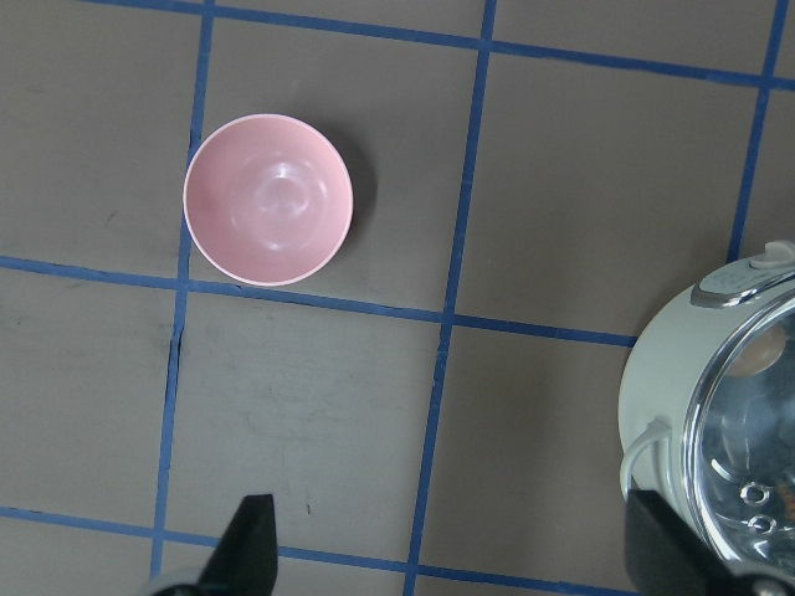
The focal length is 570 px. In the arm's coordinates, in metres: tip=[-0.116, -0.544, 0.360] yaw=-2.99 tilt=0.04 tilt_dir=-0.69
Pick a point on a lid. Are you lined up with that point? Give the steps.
Lid: pixel (740, 431)
Going straight down, the gripper lands at: (424, 331)
Offset right in the image: about 0.262 m
Offset up in the image: about -0.079 m
Image right, in the arm's axes = (cos(yaw), sin(yaw)) = (cos(-2.99), sin(-2.99)) = (-0.989, -0.151)
Image up, in the arm's axes = (-sin(yaw), cos(yaw)) = (0.151, -0.989)
Move = offset right * image right + offset up * image up = 0.262 * (-0.989, -0.151) + (-0.079) * (0.151, -0.989) = (-0.271, 0.039) m
New position = tip + move = (-0.116, -0.544) + (-0.271, 0.039) = (-0.387, -0.505) m
Length of the move = sqrt((-0.271)^2 + 0.039^2) = 0.274 m
Lined up (within 0.02 m)? 0.274 >= 0.02, so no
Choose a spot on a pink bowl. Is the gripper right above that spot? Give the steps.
Pink bowl: pixel (266, 195)
Going straight down, the gripper lands at: (424, 331)
Offset right in the image: about -0.137 m
Offset up in the image: about 0.122 m
Image right, in the arm's axes = (cos(yaw), sin(yaw)) = (cos(-2.99), sin(-2.99)) = (-0.989, -0.151)
Image up, in the arm's axes = (-sin(yaw), cos(yaw)) = (0.151, -0.989)
Move = offset right * image right + offset up * image up = -0.137 * (-0.989, -0.151) + 0.122 * (0.151, -0.989) = (0.154, -0.100) m
New position = tip + move = (-0.116, -0.544) + (0.154, -0.100) = (0.038, -0.644) m
Length of the move = sqrt(0.154^2 + (-0.100)^2) = 0.184 m
Lined up (within 0.02 m)? 0.184 >= 0.02, so no
